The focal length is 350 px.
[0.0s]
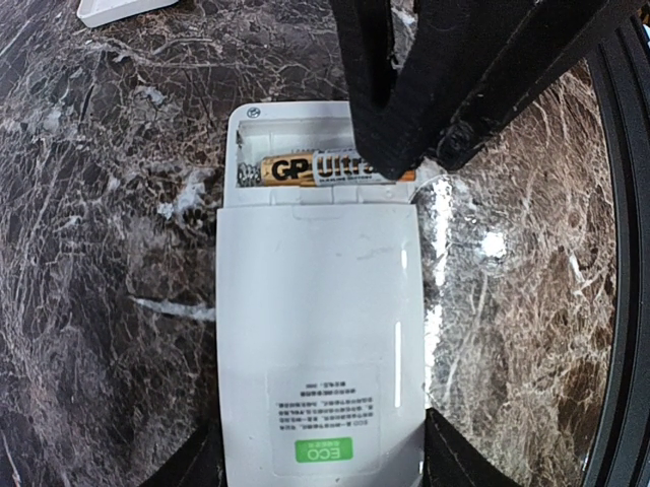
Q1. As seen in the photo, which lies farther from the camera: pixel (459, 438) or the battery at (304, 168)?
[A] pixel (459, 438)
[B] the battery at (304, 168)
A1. [B]

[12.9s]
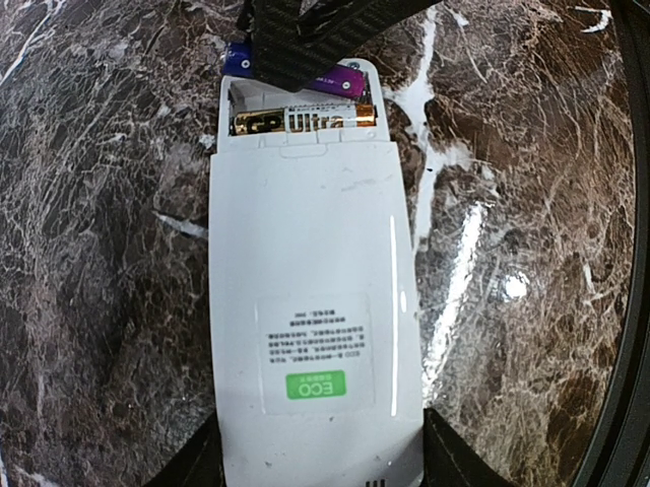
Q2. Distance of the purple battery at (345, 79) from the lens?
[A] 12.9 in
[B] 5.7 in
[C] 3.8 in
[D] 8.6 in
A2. [C]

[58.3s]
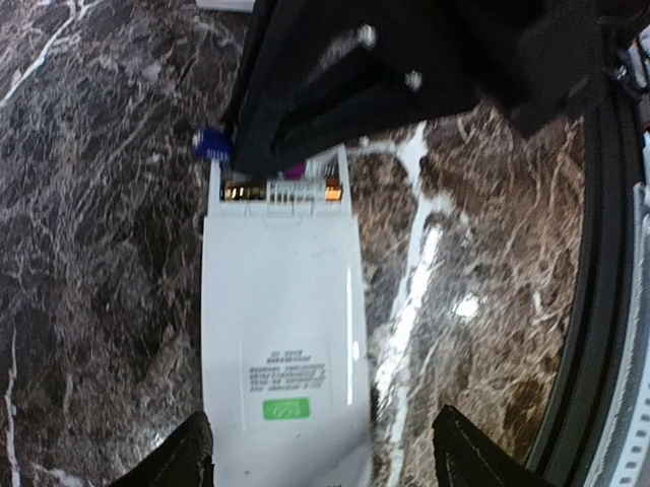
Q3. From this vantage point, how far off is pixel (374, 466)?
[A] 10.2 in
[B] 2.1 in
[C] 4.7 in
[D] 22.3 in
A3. [C]

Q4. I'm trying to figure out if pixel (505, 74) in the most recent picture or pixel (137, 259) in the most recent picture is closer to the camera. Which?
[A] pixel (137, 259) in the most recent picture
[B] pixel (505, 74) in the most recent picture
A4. [B]

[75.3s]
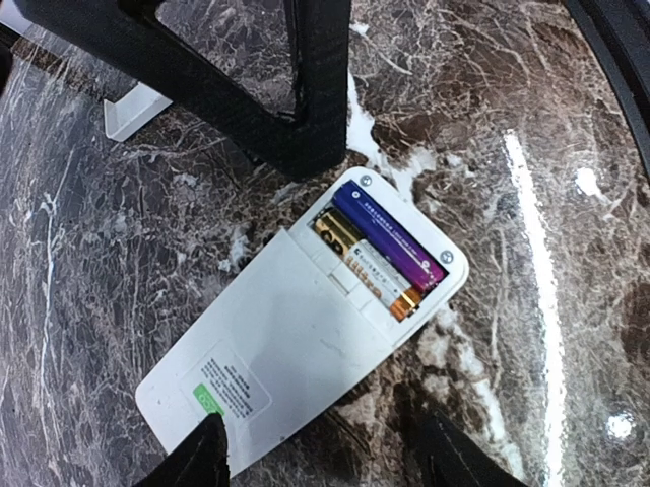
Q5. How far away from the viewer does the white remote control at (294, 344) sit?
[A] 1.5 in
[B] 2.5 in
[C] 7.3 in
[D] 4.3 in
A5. [D]

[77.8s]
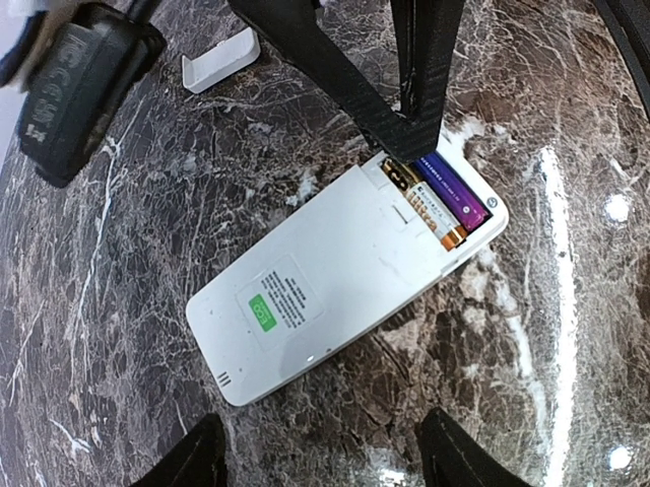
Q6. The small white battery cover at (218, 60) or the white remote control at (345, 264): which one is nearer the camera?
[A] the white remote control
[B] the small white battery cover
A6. [A]

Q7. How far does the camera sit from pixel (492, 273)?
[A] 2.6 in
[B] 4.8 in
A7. [B]

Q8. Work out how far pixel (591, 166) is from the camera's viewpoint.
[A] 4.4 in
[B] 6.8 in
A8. [A]

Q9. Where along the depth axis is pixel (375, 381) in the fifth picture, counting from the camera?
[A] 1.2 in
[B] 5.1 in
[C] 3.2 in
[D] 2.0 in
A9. [B]

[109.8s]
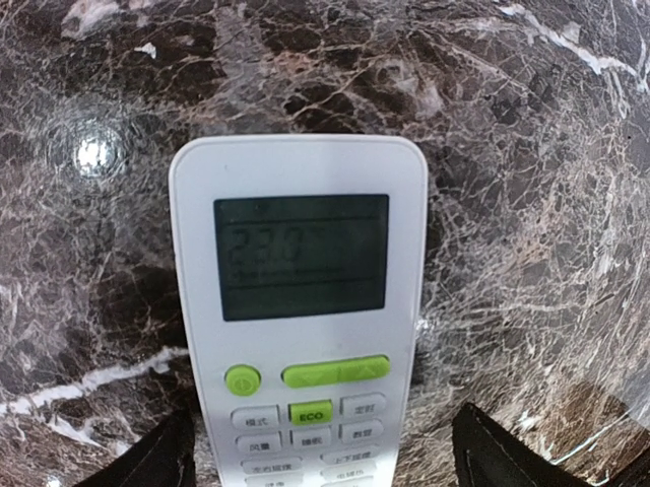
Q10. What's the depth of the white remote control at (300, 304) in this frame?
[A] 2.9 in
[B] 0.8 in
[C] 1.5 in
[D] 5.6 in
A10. [A]

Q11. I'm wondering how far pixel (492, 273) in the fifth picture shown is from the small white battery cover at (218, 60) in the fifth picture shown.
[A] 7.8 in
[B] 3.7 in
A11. [A]

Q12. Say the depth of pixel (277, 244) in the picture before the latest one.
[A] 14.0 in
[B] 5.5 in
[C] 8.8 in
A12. [B]

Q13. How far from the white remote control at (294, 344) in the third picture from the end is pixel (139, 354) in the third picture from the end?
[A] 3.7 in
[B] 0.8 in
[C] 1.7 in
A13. [A]

